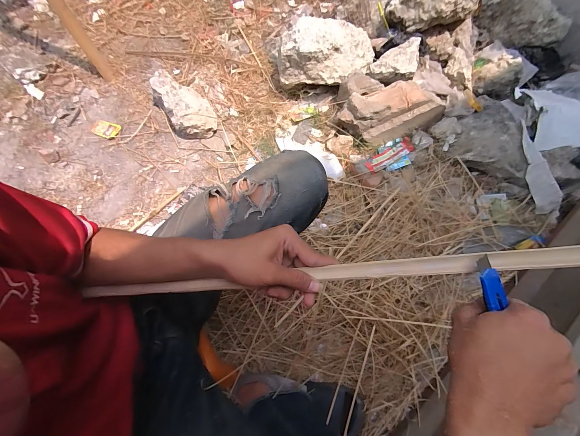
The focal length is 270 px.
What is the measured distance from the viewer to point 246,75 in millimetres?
1137

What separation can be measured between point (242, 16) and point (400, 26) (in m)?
0.720

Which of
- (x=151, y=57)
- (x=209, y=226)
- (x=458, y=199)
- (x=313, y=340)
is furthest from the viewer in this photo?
(x=151, y=57)

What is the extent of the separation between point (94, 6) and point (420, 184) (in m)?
1.564

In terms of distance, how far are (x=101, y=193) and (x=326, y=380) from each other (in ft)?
3.103

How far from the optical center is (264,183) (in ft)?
1.296

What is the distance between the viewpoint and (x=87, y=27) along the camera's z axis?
1.171 metres

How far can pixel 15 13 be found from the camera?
45.33 inches

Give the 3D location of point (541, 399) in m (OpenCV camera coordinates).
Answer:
(0.205, 0.148, 0.218)

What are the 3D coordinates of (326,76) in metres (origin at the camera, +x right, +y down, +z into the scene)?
(0.134, -0.521, 0.985)

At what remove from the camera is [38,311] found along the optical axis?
0.858ft

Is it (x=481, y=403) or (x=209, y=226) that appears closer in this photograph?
(x=481, y=403)

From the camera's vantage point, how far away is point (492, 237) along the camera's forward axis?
0.788m

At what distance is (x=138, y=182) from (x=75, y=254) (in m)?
0.717

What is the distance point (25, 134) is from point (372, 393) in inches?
56.85

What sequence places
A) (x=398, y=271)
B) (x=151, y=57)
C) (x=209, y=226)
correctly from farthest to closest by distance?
1. (x=151, y=57)
2. (x=209, y=226)
3. (x=398, y=271)

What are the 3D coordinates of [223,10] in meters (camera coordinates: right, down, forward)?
(-0.313, -0.971, 1.254)

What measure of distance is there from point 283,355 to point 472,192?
811 millimetres

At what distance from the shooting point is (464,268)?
11.18 inches

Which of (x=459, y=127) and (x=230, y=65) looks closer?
(x=459, y=127)

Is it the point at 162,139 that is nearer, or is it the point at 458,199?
the point at 458,199

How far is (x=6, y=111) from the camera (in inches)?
39.77

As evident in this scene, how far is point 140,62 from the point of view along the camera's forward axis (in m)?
1.139
